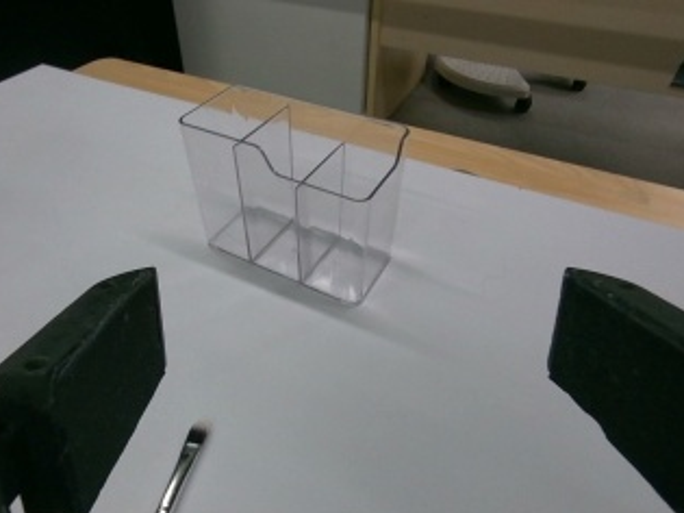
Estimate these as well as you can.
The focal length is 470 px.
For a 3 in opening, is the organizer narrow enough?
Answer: No.
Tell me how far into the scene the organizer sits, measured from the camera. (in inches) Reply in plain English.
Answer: It's about 12.7 in away.
